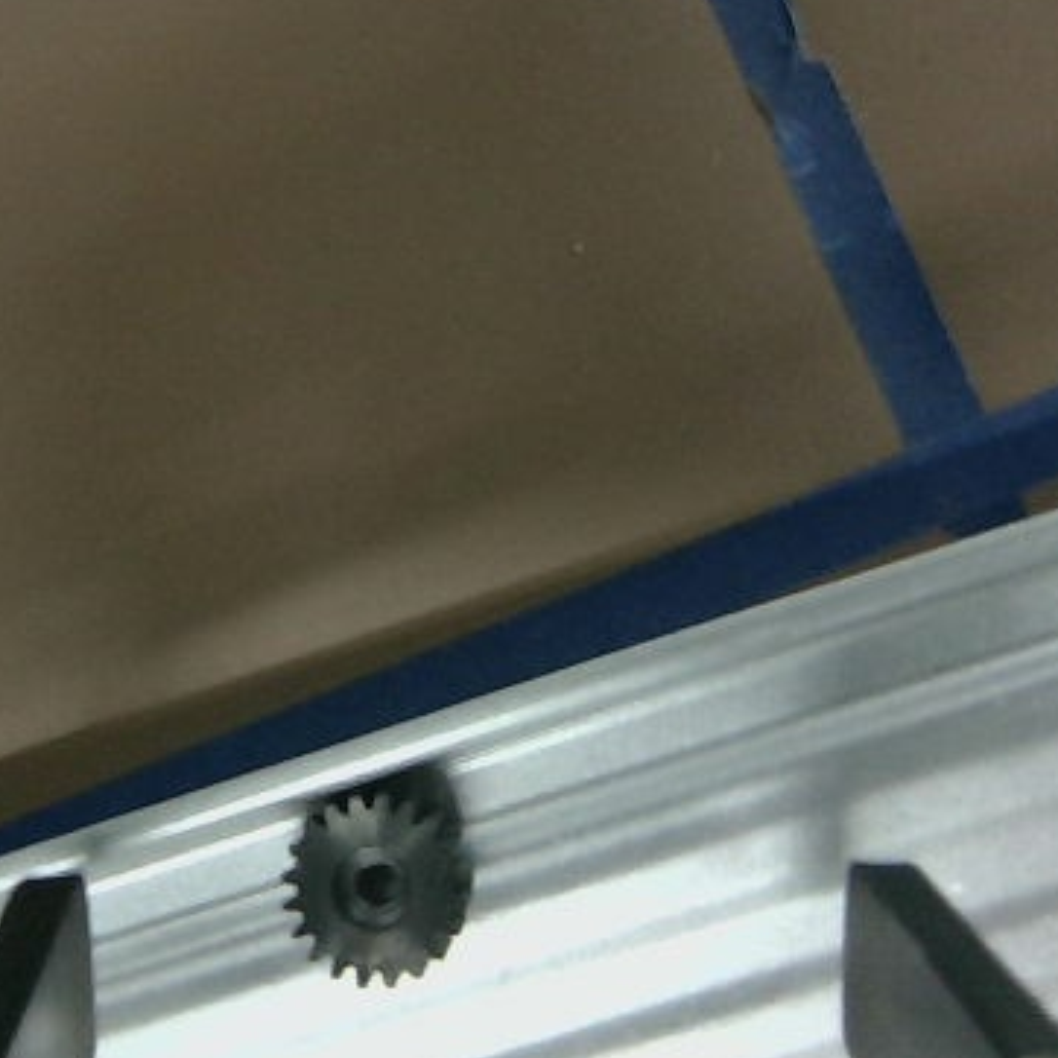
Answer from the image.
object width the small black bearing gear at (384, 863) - 2 cm
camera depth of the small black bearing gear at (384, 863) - 16 cm
